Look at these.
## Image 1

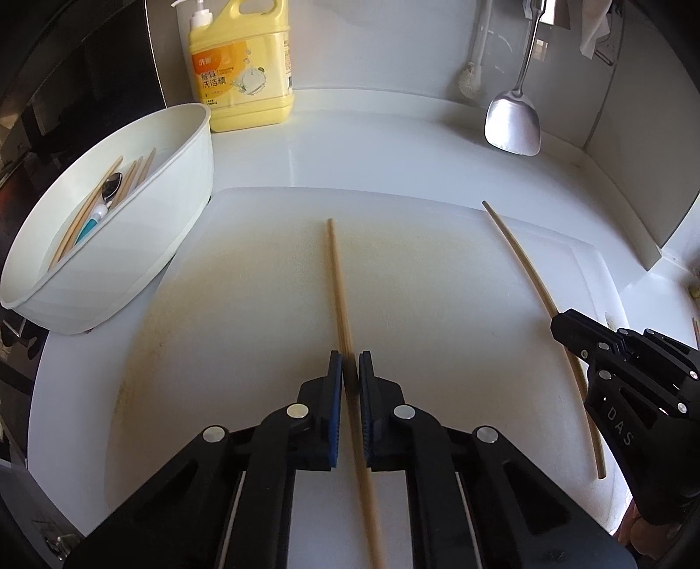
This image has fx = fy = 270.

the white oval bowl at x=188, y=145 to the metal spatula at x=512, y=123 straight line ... 0.377 m.
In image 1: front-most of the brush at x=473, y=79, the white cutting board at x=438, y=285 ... The white cutting board.
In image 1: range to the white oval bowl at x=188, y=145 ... 0.137 m.
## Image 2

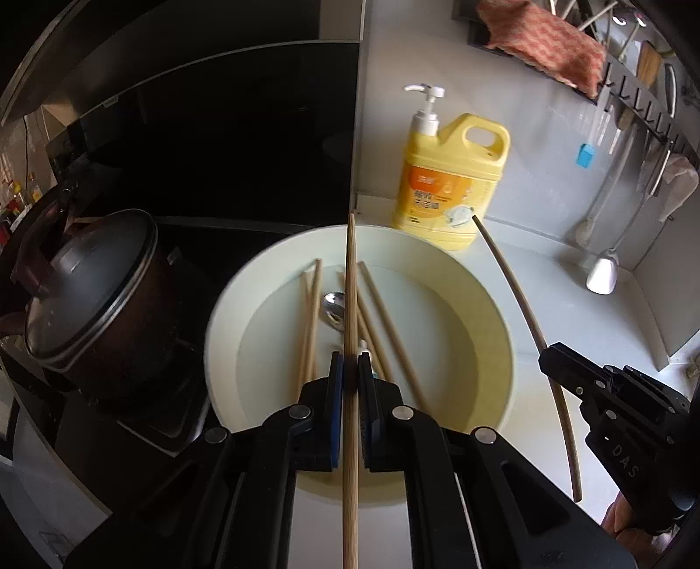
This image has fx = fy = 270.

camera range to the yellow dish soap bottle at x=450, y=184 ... 0.311 m.
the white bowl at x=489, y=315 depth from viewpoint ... 0.256 m.
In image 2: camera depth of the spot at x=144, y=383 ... 0.185 m.
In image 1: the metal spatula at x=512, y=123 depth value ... 0.262 m.
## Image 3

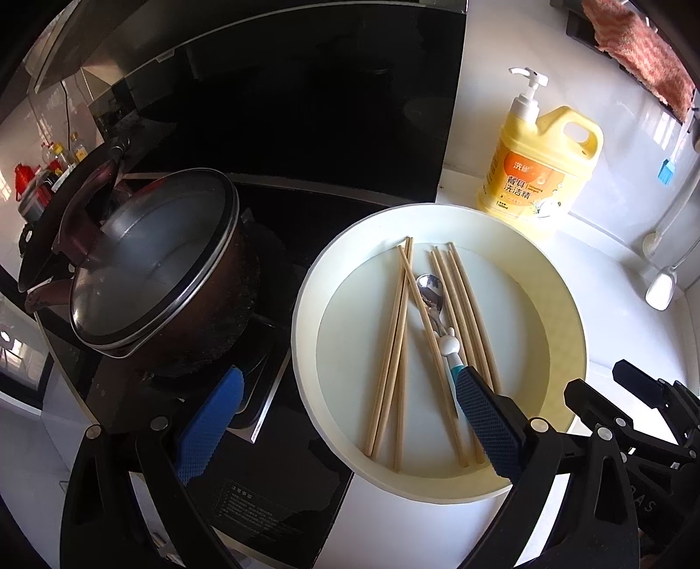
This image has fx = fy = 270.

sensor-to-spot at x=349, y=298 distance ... 0.279 m.
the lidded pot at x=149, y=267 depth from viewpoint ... 0.242 m.
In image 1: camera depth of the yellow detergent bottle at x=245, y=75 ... 0.241 m.
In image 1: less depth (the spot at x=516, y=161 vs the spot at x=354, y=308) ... The spot at x=354, y=308.
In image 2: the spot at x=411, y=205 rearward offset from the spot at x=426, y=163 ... 0.053 m.
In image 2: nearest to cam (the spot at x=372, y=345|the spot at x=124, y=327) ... The spot at x=124, y=327.
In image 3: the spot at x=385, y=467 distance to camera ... 0.194 m.
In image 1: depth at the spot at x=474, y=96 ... 0.295 m.
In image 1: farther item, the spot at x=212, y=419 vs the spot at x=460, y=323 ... The spot at x=460, y=323.
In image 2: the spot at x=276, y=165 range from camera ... 0.339 m.
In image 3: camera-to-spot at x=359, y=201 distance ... 0.390 m.
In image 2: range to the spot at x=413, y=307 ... 0.310 m.
